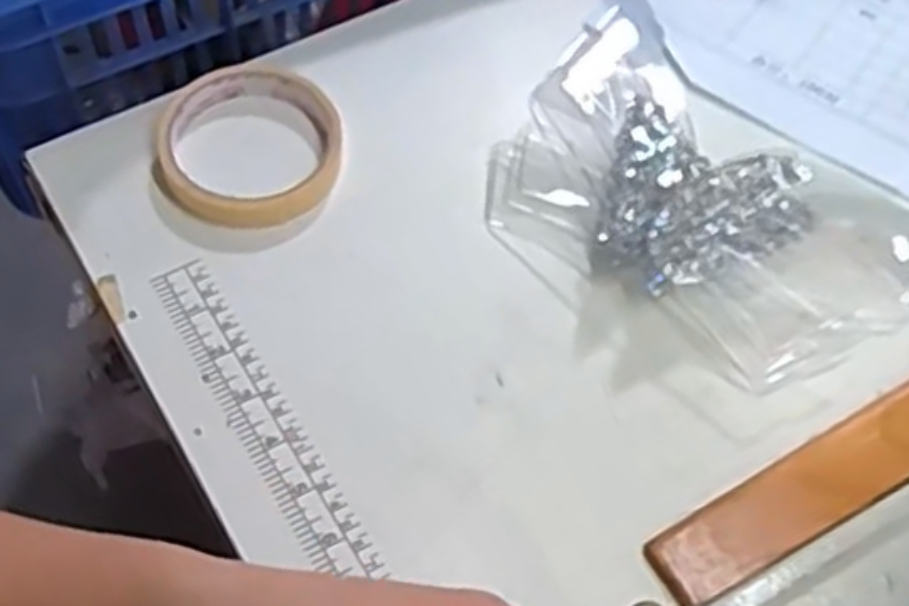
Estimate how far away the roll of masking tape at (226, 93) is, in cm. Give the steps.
Edges: (152, 148), (343, 148)
Actual span: about 9.4 cm
Apparent span = 343 - 152 = 191 px
Focal length: about 1100 px
Depth = focal length * actual span / apparent span = 1100 * 9.4 / 191 = 54.1 cm
